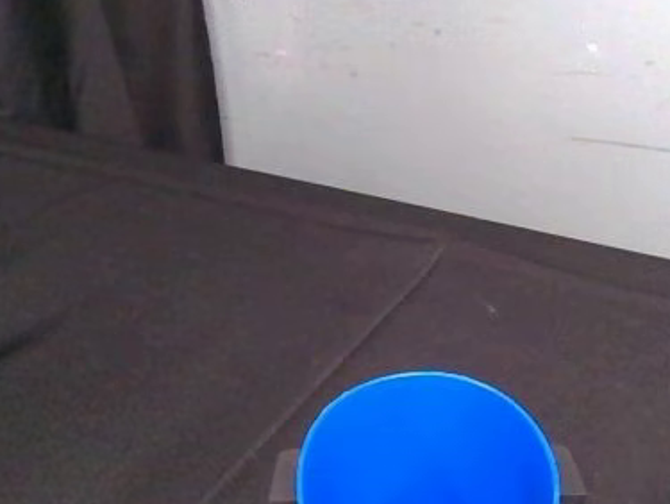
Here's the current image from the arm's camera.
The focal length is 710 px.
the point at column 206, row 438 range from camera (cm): 28.8
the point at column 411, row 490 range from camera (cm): 18.7
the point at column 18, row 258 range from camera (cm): 43.6
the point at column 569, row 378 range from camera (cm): 30.5
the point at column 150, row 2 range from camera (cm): 80.8
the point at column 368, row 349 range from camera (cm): 33.4
